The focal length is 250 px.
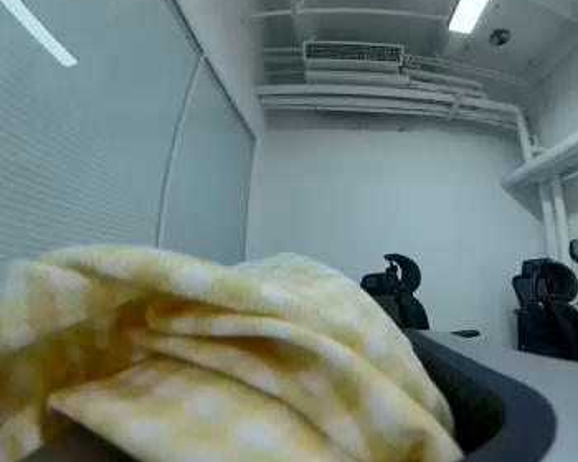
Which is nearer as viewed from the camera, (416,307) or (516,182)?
(416,307)

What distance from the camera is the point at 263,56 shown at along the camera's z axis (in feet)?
7.70

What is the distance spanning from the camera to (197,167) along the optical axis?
155.8 centimetres

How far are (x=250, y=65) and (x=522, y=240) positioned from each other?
11.080ft

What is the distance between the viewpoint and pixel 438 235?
2184 mm

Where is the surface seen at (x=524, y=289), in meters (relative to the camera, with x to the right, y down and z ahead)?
(2.004, 0.584, 1.534)

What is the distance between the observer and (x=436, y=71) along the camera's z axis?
77.41 inches

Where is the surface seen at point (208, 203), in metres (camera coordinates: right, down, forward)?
(-0.535, -0.175, 1.716)

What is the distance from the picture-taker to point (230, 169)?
2.01 meters

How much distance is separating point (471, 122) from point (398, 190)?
54.40 inches

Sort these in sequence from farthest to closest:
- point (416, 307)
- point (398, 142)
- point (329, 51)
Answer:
point (398, 142) > point (329, 51) > point (416, 307)

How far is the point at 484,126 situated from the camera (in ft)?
7.39

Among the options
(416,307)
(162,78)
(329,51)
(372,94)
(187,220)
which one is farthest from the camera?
(372,94)

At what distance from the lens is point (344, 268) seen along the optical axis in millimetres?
2330

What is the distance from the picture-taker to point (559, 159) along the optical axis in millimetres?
1264

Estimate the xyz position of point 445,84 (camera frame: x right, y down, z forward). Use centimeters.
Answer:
(149.0, -151.2, 193.3)

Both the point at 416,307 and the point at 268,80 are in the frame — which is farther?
the point at 268,80

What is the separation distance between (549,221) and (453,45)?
2116 millimetres

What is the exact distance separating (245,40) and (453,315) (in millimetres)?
3218

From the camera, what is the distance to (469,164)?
222.2 cm

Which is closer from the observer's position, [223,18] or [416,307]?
[416,307]

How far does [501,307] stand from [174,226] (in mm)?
2889

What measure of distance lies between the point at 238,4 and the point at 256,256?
2.16 m
